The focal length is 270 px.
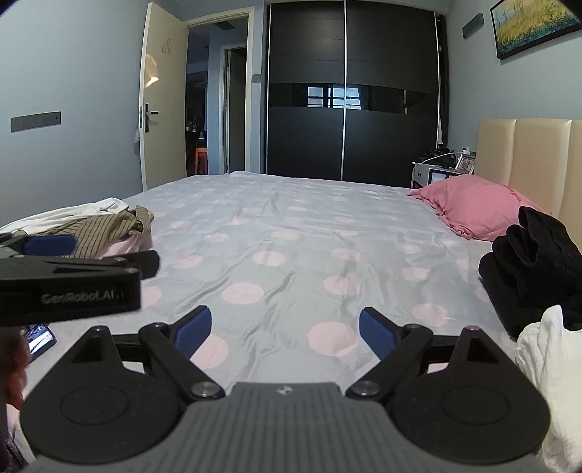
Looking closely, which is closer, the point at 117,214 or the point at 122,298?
the point at 122,298

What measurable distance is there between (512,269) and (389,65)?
2.28 meters

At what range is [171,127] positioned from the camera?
2.29 metres

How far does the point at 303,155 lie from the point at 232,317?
2.23 metres

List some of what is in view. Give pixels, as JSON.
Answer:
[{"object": "phone", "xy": [38, 336]}, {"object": "white garment", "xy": [556, 381]}]

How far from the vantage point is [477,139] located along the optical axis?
57.86 inches

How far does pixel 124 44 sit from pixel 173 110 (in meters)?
0.92

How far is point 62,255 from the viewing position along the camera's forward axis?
0.17 meters

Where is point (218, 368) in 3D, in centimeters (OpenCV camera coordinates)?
(-8.5, 15.1, 30.3)

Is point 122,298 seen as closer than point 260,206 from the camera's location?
Yes

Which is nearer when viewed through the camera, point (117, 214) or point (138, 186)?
point (117, 214)

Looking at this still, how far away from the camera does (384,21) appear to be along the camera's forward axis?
5.657ft

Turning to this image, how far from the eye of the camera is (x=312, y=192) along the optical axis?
4.120ft

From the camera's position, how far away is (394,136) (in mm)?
2131

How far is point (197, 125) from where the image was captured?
3.74 meters

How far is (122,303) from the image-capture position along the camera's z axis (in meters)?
0.11

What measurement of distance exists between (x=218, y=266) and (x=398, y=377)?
526 millimetres

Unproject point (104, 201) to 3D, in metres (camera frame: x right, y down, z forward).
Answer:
(-0.473, -0.114, 0.586)
